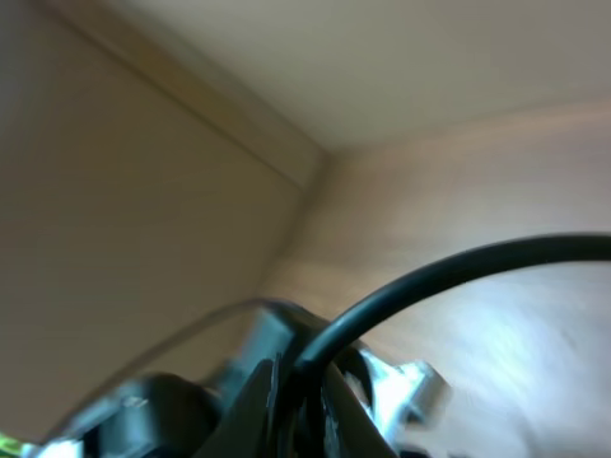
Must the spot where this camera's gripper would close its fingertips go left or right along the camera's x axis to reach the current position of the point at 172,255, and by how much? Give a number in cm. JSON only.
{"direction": "left", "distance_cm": 26.9}

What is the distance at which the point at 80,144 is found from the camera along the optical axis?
2.477 feet

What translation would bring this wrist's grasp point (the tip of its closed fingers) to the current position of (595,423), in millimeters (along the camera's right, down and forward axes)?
(252, 133, 263)

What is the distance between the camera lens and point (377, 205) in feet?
2.436

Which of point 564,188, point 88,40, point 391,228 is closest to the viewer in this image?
point 564,188

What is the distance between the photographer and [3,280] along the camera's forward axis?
0.707 m

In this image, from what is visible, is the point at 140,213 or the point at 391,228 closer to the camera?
the point at 391,228

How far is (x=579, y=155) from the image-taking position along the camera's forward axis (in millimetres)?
490

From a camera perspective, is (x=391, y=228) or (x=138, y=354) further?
(x=138, y=354)

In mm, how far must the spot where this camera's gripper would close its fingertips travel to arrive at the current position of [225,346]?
839

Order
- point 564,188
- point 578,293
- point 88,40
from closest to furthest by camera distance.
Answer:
point 578,293, point 564,188, point 88,40

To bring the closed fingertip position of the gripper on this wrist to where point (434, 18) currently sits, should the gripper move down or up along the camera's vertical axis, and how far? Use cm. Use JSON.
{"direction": "up", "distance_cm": 29.3}

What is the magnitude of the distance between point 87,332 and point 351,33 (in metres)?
0.697

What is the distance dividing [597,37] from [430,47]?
0.616ft

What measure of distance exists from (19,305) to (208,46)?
590 millimetres

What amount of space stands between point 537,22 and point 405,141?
0.334 metres

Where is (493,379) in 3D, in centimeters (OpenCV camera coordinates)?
(20.0, 16.1, 44.0)

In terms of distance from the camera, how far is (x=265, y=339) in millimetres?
254

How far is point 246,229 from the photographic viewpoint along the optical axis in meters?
0.909

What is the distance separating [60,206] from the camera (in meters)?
0.744

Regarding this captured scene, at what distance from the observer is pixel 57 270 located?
0.744 metres

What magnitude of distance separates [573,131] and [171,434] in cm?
54.9

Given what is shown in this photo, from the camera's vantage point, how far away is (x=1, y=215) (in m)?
0.705

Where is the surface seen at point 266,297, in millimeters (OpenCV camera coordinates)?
(-83, 145, 882)

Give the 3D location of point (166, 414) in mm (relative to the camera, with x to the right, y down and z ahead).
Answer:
(-75, 100, 221)

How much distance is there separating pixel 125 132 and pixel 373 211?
49.6 centimetres

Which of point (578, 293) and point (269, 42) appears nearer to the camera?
point (578, 293)
